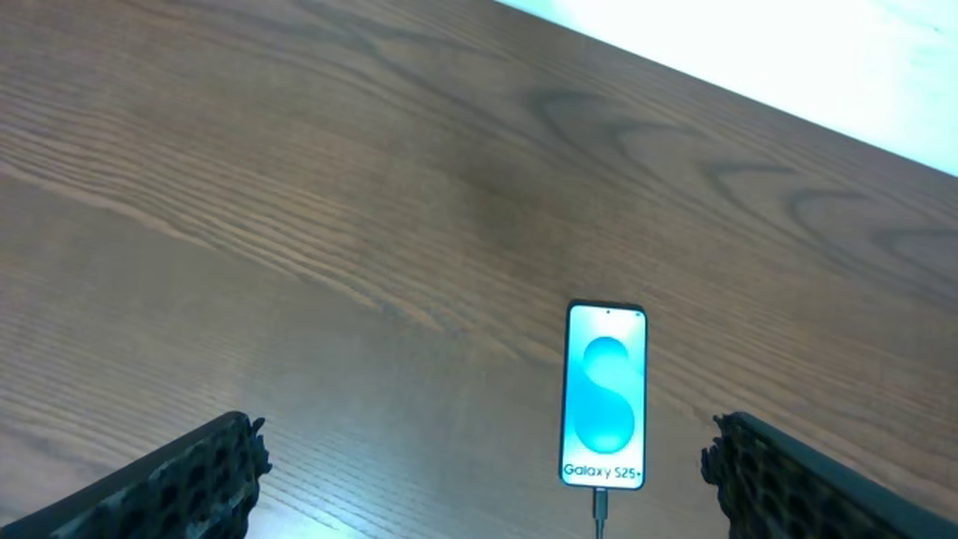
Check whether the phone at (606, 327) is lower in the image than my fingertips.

No

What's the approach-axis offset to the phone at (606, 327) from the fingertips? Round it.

31 centimetres

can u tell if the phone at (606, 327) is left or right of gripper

Right

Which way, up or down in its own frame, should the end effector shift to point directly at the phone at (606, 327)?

Down

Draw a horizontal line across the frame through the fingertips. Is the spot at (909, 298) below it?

No

